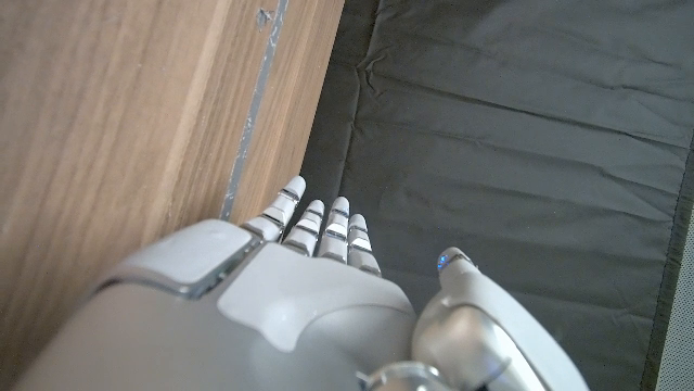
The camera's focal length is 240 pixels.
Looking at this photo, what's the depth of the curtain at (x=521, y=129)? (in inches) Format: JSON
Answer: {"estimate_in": 21.2}
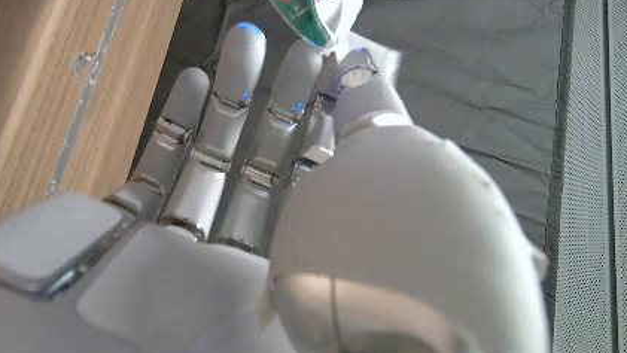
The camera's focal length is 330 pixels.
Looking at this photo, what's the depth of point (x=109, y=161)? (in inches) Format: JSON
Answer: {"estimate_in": 13.2}
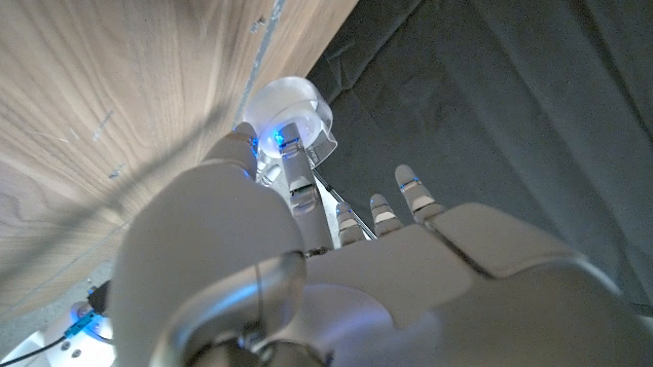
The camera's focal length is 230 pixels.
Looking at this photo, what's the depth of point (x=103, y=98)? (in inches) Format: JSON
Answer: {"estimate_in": 6.8}
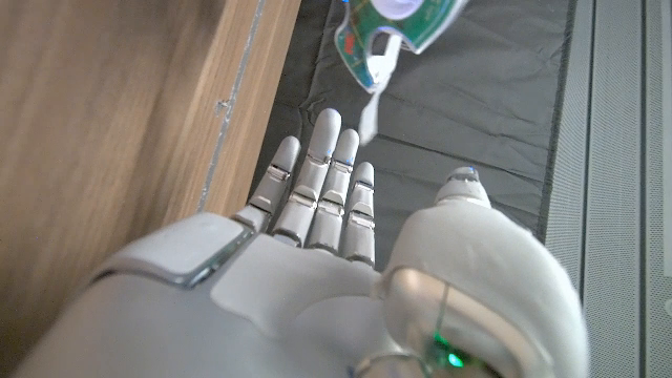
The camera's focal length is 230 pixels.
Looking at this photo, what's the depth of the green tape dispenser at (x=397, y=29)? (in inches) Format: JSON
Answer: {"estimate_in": 4.2}
